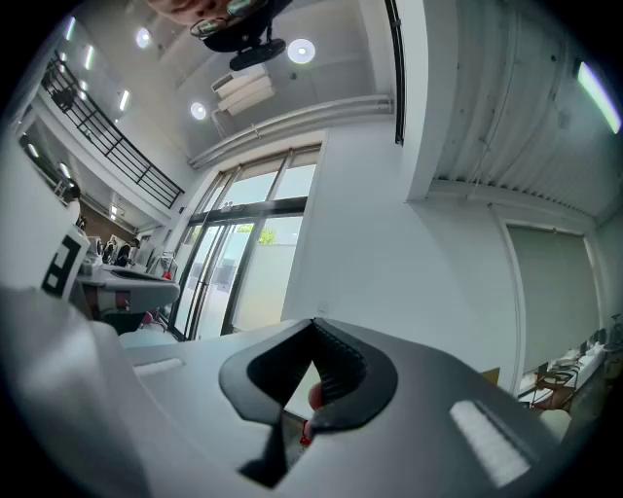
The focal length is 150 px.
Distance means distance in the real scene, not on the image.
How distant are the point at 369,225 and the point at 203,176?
521.6 cm

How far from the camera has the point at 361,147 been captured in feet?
6.55

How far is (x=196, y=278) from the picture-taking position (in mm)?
2333

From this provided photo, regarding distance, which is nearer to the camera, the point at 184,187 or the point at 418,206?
the point at 418,206

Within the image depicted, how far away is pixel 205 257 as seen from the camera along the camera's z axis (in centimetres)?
245.6

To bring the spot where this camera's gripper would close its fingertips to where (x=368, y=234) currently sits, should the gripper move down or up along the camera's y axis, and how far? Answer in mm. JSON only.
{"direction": "up", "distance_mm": 162}

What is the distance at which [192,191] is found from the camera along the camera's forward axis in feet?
12.08

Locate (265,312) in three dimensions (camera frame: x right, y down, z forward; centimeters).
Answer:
(-59.0, 82.4, 168.3)

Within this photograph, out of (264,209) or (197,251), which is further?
(197,251)

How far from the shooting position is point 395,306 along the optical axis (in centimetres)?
103.3

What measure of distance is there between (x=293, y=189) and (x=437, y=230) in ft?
7.47

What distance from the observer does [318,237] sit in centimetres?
152.2

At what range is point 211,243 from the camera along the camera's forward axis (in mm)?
2575

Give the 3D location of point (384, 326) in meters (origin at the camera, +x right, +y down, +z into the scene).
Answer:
(0.559, 0.624, 0.997)

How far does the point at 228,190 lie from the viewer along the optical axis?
3.44 metres

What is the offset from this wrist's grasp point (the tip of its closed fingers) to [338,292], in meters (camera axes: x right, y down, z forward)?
(0.225, 0.346, 1.123)

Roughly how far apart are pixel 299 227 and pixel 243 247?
98.4 centimetres

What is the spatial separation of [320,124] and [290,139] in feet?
2.53

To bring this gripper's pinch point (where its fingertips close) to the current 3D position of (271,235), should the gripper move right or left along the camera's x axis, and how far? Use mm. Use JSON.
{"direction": "left", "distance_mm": 637}

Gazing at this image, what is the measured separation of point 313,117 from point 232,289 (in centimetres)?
363.3

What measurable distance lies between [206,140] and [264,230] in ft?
14.99

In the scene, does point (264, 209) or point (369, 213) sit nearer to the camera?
point (369, 213)

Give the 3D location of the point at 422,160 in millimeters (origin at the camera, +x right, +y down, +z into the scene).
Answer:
(894, -695, 934)

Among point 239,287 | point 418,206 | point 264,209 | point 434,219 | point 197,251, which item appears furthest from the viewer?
point 197,251

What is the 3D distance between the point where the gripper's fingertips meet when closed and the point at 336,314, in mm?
1185

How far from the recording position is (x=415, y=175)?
108.3 centimetres

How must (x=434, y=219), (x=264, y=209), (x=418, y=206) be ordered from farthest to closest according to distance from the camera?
1. (x=264, y=209)
2. (x=418, y=206)
3. (x=434, y=219)
